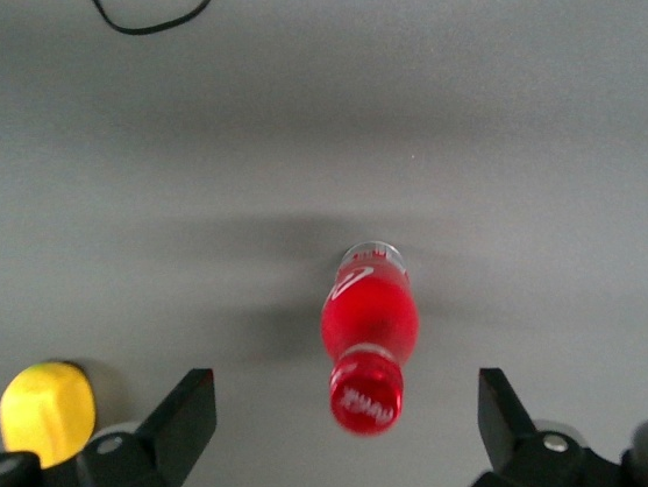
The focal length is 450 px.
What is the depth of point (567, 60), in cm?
31.0
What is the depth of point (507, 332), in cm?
33.8
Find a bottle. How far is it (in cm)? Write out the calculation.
Pixel: (370, 315)
Edges: (322, 337), (417, 337)
Apparent span = 417 − 322 = 95 px
Actual span ≈ 4.5 cm
Distance from the camera = focal length × actual span ÷ apparent span = 450 × 4.5 ÷ 95 = 21.3 cm
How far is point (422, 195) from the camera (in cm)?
32.4
